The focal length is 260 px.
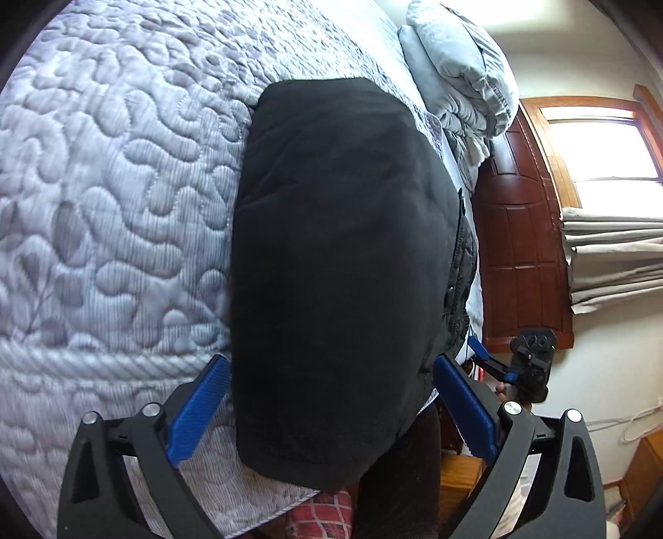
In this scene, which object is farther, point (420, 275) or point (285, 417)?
point (420, 275)

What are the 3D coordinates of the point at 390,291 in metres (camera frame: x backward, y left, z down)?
(-0.116, -0.028, 0.003)

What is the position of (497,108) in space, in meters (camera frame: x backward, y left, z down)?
(-0.716, -0.707, -0.747)

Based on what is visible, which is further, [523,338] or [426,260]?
[523,338]

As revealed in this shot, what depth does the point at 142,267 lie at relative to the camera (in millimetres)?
99

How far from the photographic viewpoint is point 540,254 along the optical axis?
1.017 metres

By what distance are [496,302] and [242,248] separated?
134.5 centimetres

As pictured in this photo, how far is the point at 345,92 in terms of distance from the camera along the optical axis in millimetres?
127

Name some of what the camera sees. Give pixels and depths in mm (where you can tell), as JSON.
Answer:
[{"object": "dark wooden headboard", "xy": [521, 231], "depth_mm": 1072}, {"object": "quilted grey bedspread", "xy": [115, 199]}]

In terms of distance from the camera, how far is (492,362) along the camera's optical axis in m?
0.368

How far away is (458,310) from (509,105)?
3.643 ft

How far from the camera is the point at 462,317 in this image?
0.294 meters

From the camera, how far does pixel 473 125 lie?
86.9 centimetres

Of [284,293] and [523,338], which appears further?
[523,338]

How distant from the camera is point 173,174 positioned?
110mm

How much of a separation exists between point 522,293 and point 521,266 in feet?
0.464

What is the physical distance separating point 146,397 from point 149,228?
0.276ft

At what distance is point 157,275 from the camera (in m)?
0.105
